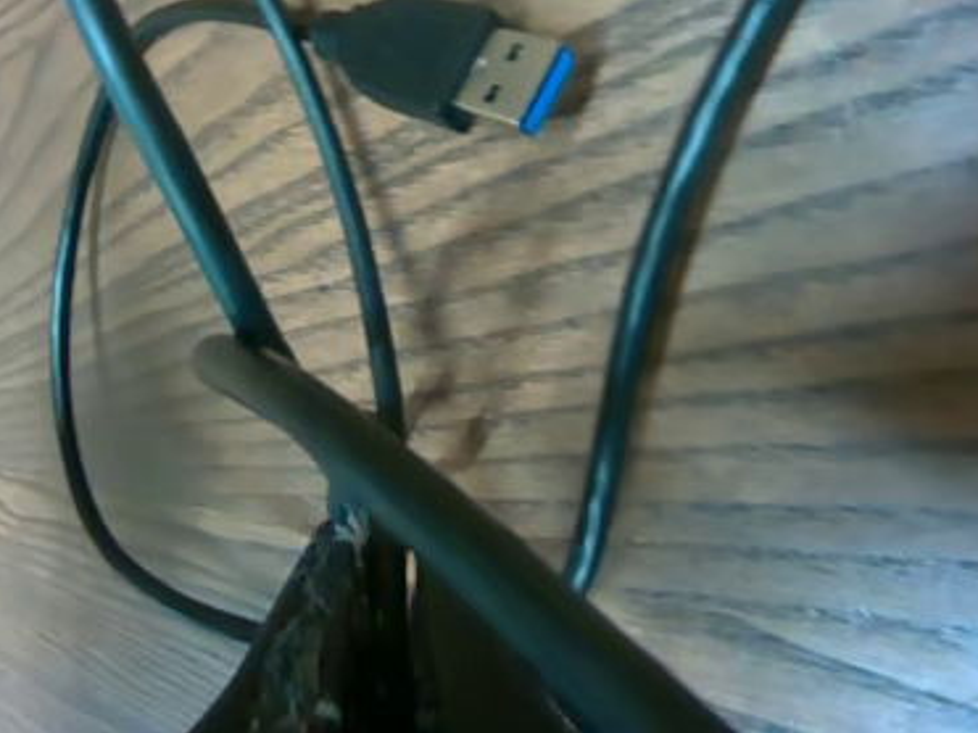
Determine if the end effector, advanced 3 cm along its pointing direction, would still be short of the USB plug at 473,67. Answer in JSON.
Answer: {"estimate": true}
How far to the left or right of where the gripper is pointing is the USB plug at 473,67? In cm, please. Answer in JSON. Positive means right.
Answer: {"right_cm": 0.9}
